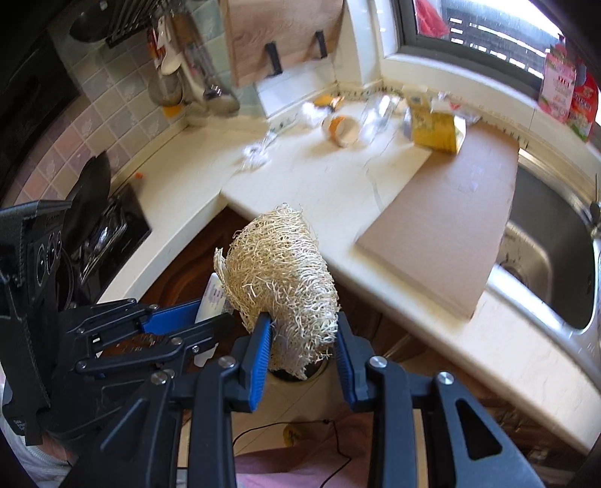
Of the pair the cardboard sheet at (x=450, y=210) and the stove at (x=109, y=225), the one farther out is the stove.
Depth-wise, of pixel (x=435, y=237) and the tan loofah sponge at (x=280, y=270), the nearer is the tan loofah sponge at (x=280, y=270).
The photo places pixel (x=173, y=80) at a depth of 411 mm.
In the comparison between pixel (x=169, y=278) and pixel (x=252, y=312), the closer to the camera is pixel (x=252, y=312).
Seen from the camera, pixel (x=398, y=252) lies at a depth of 252 mm.
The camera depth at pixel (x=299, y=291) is 110 mm.
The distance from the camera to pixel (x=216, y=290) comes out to 156 mm.
